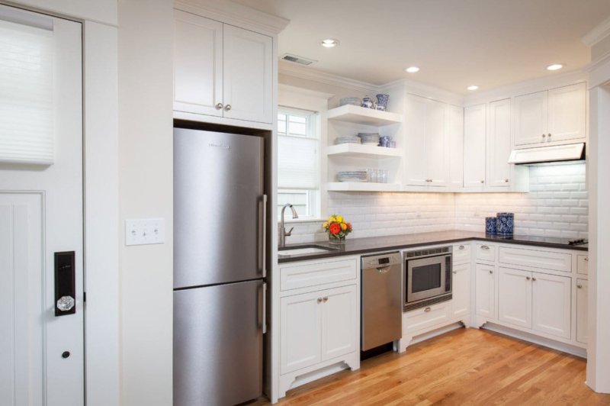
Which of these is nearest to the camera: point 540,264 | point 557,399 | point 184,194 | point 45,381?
point 45,381

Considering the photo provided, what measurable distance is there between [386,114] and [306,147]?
0.93m

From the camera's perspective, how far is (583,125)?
352cm

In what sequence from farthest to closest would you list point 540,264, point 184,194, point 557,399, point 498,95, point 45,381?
point 498,95 > point 540,264 > point 557,399 > point 184,194 > point 45,381

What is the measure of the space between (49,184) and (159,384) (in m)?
1.14

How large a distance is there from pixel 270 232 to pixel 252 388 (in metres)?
1.06

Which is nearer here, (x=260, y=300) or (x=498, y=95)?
(x=260, y=300)

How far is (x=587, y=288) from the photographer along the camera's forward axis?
3145 mm

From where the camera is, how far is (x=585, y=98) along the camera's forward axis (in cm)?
352

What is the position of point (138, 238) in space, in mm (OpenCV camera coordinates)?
(-846, 180, 1851)

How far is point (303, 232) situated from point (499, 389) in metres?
1.99

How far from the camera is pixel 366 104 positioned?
143 inches

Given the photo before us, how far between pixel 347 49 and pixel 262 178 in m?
1.42

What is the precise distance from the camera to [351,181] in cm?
361

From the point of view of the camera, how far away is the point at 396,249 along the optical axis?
3305 mm

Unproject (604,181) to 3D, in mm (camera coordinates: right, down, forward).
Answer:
(2185, -159, 2660)

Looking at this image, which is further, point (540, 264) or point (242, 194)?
point (540, 264)

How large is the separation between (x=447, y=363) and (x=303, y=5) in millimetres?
3029

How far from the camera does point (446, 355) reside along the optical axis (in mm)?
3301

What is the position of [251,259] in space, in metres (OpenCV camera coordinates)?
(-0.36, 0.37, 2.42)

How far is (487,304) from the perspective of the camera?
3.89 metres

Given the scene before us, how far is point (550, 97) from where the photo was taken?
3754 mm

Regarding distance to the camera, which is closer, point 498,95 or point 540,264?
point 540,264
